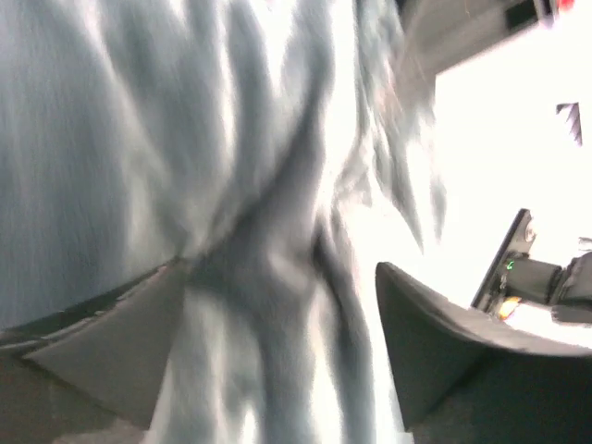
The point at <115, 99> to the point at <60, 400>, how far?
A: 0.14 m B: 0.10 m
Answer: B
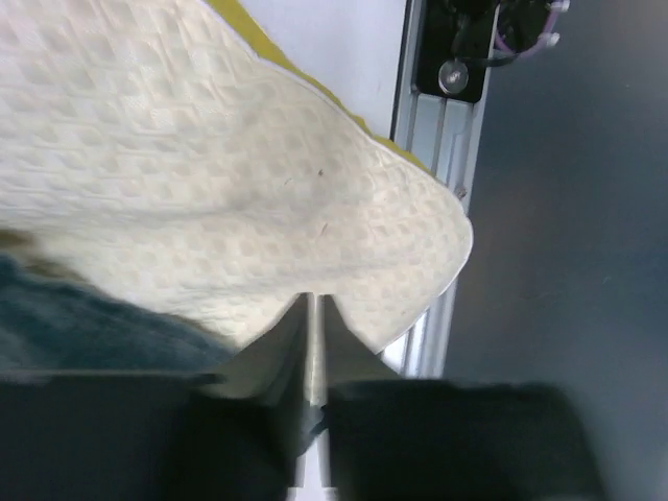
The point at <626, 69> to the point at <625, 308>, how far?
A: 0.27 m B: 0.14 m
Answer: A
